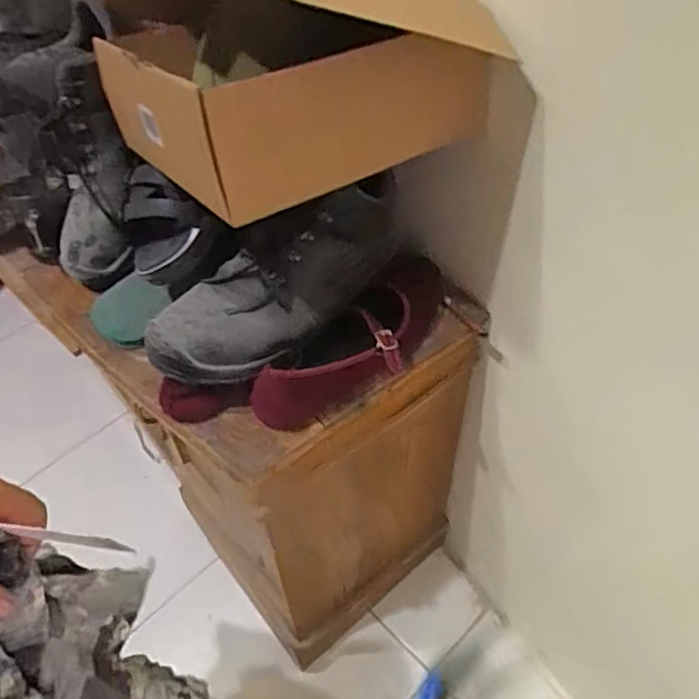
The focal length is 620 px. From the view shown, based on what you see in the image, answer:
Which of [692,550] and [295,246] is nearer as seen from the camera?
[295,246]

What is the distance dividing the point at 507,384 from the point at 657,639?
1.091 feet

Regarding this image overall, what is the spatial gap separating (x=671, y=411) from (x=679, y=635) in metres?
0.25

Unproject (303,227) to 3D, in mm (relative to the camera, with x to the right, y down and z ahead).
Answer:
(-40, -107, 551)

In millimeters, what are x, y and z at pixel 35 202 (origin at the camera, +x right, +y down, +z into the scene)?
(-331, -156, 660)

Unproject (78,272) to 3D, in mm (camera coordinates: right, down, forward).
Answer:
(-288, -82, 663)

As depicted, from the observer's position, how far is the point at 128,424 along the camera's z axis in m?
1.25

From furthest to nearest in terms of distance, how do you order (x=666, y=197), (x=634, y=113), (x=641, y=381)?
(x=641, y=381), (x=666, y=197), (x=634, y=113)

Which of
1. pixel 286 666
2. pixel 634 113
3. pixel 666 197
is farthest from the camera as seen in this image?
pixel 286 666

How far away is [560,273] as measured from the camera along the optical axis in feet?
1.93

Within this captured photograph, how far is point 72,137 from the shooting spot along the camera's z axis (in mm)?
592

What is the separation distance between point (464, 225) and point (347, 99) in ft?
0.92

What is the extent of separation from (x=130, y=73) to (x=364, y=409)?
364 millimetres

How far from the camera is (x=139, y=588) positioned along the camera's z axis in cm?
50.9

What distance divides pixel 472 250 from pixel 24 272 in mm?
521

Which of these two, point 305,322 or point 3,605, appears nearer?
point 3,605

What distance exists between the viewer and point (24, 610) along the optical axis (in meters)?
0.37

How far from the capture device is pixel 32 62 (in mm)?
567

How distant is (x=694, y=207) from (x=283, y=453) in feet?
1.38

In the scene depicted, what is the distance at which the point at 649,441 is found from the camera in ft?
2.15

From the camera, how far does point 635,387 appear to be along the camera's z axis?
2.096 feet

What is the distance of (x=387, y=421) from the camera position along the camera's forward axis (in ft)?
2.17

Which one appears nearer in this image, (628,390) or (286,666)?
(628,390)
